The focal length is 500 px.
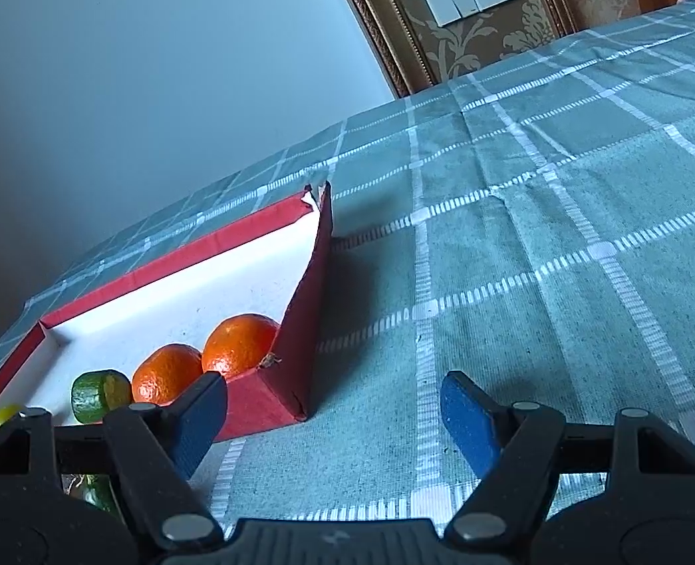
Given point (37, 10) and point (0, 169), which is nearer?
point (37, 10)

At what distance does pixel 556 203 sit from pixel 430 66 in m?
0.674

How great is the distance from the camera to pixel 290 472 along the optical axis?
0.187 meters

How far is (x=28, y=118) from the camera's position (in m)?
0.832

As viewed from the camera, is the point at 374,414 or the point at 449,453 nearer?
the point at 449,453

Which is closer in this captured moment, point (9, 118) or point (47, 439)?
point (47, 439)

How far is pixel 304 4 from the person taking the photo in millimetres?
822

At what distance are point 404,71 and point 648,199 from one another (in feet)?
2.276

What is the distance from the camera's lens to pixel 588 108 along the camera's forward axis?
13.77 inches

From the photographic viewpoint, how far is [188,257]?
1.275 feet

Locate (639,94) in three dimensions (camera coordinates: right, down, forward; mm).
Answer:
(236, -149, 330)

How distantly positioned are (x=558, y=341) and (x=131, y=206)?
0.941m

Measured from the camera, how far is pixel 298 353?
0.740 ft

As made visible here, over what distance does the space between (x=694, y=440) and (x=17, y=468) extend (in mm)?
171

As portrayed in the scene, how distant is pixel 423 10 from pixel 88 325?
0.748 meters

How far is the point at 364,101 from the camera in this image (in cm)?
91.6

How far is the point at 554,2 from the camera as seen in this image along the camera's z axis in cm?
80.7

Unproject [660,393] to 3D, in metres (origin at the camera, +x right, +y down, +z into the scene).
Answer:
(0.103, 0.037, 0.137)

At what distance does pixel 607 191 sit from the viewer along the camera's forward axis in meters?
0.246

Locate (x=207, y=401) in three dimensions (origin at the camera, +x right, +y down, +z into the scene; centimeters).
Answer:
(-3.4, 2.9, 11.5)

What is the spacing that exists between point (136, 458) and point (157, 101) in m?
0.935

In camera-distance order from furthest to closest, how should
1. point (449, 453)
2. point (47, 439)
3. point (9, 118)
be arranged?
point (9, 118) > point (449, 453) > point (47, 439)

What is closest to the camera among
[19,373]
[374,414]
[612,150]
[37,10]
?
[374,414]
